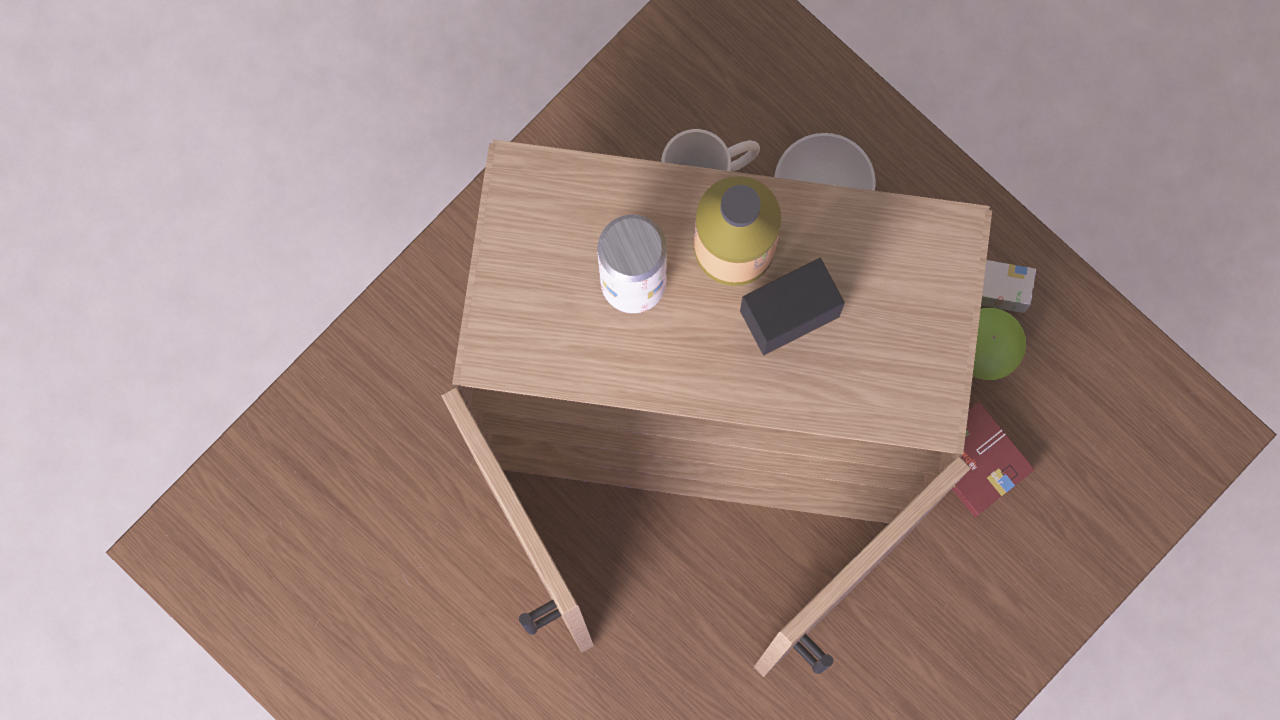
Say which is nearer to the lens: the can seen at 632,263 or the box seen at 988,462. can
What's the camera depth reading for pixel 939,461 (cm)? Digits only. 222
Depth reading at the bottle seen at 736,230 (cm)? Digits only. 198
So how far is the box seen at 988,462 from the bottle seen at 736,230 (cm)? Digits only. 71
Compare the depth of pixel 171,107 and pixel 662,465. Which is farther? pixel 171,107
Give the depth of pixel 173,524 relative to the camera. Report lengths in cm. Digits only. 262
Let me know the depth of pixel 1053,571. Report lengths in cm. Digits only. 261
